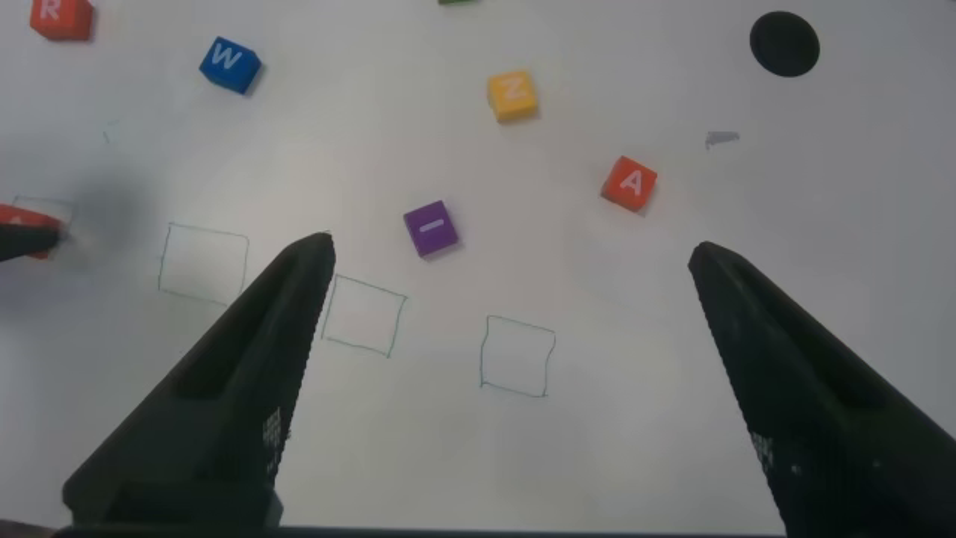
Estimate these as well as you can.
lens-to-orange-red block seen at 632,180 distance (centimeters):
35.2
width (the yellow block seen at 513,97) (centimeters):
3.3
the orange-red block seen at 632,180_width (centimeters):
3.2
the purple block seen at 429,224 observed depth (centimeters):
33.7
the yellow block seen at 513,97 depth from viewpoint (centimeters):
35.5
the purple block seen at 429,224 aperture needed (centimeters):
3.0
